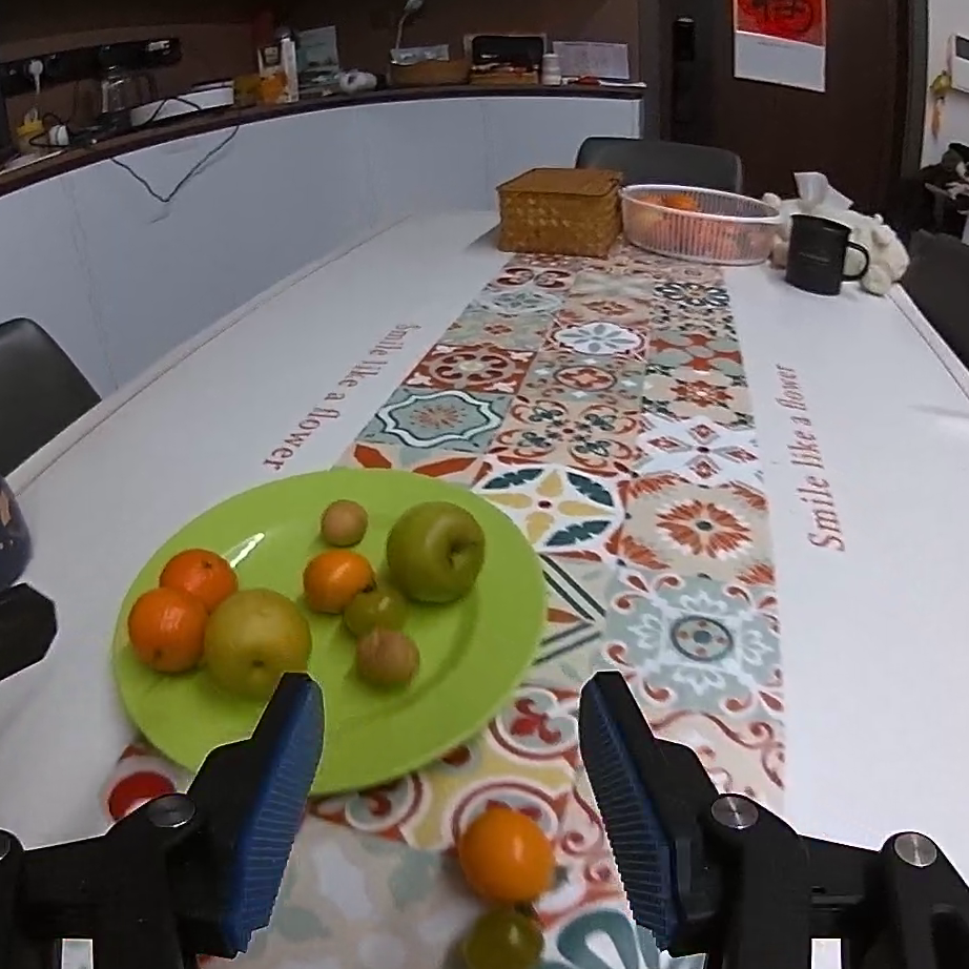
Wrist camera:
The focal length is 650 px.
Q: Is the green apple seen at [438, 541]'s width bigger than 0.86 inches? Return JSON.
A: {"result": true}
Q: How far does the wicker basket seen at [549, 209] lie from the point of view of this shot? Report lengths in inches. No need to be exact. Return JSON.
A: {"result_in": 33}
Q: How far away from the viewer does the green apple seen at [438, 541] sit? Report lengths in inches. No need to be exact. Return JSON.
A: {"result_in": 12}
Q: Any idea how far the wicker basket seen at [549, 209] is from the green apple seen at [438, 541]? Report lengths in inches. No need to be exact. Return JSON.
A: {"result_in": 28}
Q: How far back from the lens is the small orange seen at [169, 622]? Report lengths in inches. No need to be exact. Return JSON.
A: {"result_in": 11}
